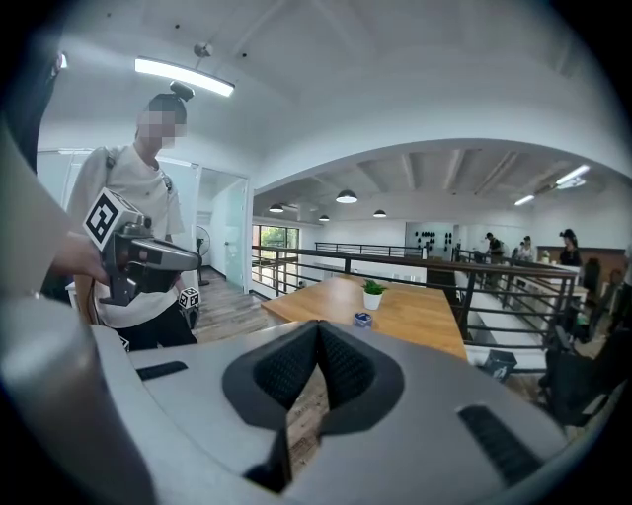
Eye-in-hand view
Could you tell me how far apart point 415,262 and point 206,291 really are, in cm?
365 centimetres
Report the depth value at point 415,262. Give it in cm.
125 centimetres
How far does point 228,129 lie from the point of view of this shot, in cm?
205 centimetres
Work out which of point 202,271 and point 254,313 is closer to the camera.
point 254,313
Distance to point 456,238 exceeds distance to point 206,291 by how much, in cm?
200 centimetres
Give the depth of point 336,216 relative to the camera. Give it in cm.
687 centimetres
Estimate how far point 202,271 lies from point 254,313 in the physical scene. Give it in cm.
334 centimetres
